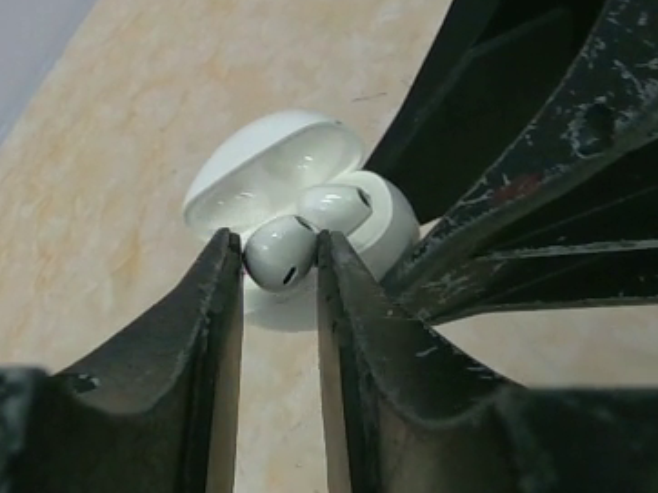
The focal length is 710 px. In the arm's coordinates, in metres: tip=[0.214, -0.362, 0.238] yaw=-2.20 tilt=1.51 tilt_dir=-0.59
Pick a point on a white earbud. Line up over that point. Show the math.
White earbud: at (282, 248)
Spot straight below the gripper: (282, 250)
Offset right in the picture ≈ 0.001 m
Offset up in the picture ≈ 0.000 m
Picture right, in the arm's axes = (cos(yaw), sin(yaw)) = (cos(-2.20), sin(-2.20)) = (-0.589, -0.808)
Picture up, in the arm's axes = (-sin(yaw), cos(yaw)) = (0.808, -0.589)
Move = offset right × picture right + offset up × picture up = 0.001 × (-0.589, -0.808) + 0.000 × (0.808, -0.589) = (-0.001, -0.001) m
Target = tip + move = (0.214, -0.362) + (-0.001, -0.001) = (0.213, -0.363) m
Distance to move = √((-0.001)² + (-0.001)²) = 0.001 m
Lined up to begin with (within 0.02 m)? 0.001 < 0.02, so yes
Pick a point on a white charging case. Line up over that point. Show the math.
White charging case: at (291, 150)
Spot straight below the gripper: (282, 250)
Offset right in the picture ≈ 0.006 m
Offset up in the picture ≈ 0.021 m
Picture right, in the arm's axes = (cos(yaw), sin(yaw)) = (cos(-2.20), sin(-2.20)) = (-0.589, -0.808)
Picture up, in the arm's axes = (-sin(yaw), cos(yaw)) = (0.808, -0.589)
Move = offset right × picture right + offset up × picture up = 0.006 × (-0.589, -0.808) + 0.021 × (0.808, -0.589) = (0.013, -0.017) m
Target = tip + move = (0.214, -0.362) + (0.013, -0.017) = (0.227, -0.379) m
Distance to move = √(0.013² + (-0.017)²) = 0.021 m
Lined up to begin with (within 0.02 m)? 0.021 ≥ 0.02, so no
